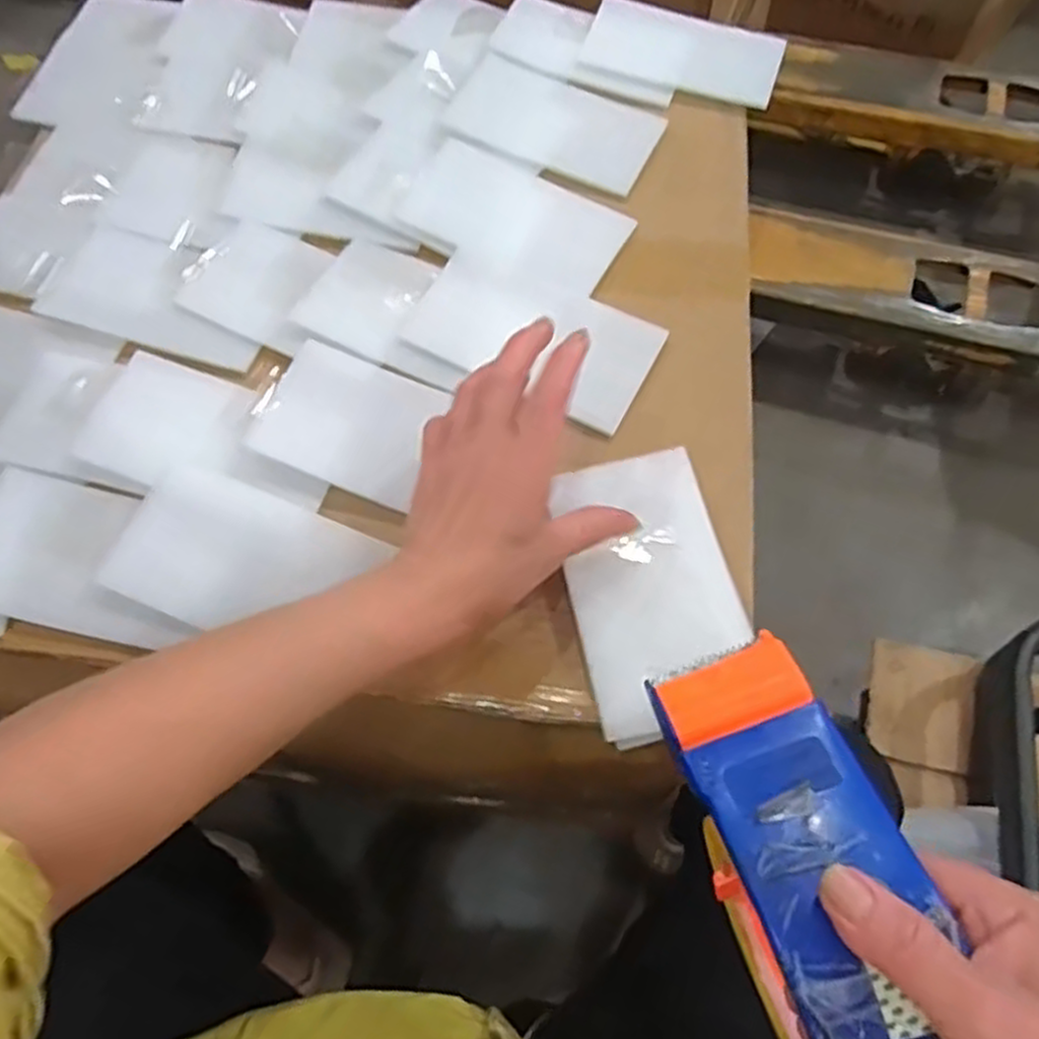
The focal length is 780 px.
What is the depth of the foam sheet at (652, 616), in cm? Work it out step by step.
Opposite edges: (586, 467), (655, 743)
True size ≈ 14.2 cm
Size in pixels = √((655 - 586)² + (743 - 467)²) = 284 px
Depth = focal length × true size / size in pixels = 780 × 14.2 / 284 = 39.0 cm
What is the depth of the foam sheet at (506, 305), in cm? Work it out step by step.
Opposite edges: (429, 287), (642, 386)
True size ≈ 14.3 cm
Size in pixels = √((642 - 429)² + (386 - 287)²) = 235 px
Depth = focal length × true size / size in pixels = 780 × 14.3 / 235 = 47.5 cm
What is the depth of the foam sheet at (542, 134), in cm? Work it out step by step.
Opposite edges: (458, 91), (648, 160)
True size ≈ 14.2 cm
Size in pixels = √((648 - 458)² + (160 - 91)²) = 202 px
Depth = focal length × true size / size in pixels = 780 × 14.2 / 202 = 54.8 cm
